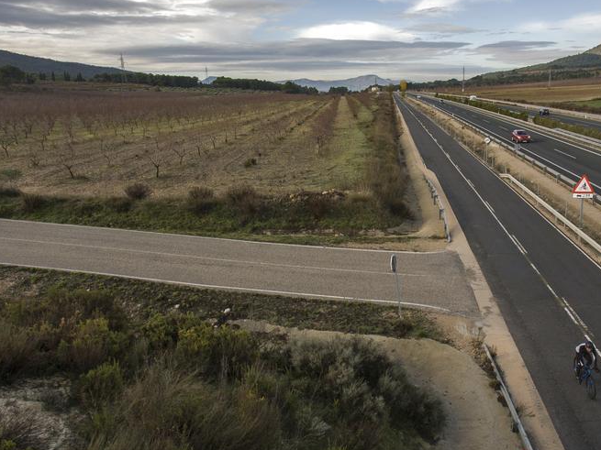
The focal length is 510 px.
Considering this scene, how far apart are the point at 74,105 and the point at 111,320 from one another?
7356 cm

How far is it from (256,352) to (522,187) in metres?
24.2

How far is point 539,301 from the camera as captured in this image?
15.5m

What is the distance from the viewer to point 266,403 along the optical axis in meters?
8.41

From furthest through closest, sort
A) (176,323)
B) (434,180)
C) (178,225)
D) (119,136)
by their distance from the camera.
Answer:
(119,136)
(434,180)
(178,225)
(176,323)

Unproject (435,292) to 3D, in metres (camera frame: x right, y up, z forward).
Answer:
(4.65, -2.33, 16.95)

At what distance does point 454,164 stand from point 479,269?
81.8 ft

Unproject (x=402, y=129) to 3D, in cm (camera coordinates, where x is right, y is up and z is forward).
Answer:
(1466, 1364, 7070)

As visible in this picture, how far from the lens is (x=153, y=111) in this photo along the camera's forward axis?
75.8 metres

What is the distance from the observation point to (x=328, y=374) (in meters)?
10.9

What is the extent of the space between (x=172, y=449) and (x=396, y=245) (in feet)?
54.5

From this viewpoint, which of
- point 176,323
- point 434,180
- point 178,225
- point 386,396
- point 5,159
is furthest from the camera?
point 5,159

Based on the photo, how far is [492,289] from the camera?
55.2 feet

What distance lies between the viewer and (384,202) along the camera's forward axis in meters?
26.2

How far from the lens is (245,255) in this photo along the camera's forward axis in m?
21.2

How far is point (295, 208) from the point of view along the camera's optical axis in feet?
85.1

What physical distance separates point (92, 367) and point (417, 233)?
16.7m

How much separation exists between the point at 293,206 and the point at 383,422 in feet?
55.9

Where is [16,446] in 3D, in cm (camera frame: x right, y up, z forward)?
(-316, -252, 650)

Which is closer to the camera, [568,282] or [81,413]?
[81,413]

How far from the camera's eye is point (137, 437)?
637cm

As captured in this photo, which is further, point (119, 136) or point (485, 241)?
point (119, 136)

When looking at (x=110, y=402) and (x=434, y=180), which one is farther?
(x=434, y=180)
